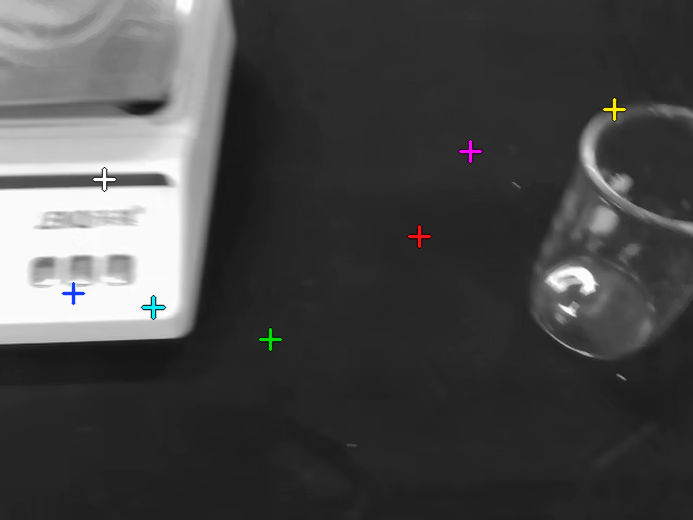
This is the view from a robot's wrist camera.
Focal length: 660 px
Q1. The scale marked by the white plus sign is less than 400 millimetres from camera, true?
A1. yes

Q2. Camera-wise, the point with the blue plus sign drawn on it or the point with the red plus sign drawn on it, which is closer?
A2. the point with the blue plus sign drawn on it

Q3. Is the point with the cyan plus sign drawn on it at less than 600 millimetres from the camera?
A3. yes

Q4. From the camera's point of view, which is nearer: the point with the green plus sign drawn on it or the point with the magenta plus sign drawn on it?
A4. the point with the green plus sign drawn on it

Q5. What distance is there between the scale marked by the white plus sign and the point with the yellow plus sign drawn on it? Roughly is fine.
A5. about 303 millimetres

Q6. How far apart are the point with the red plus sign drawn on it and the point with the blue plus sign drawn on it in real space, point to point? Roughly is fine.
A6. about 168 millimetres

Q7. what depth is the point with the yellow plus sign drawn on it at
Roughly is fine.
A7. about 412 millimetres

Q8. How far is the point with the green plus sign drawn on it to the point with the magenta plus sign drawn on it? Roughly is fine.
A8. about 168 millimetres

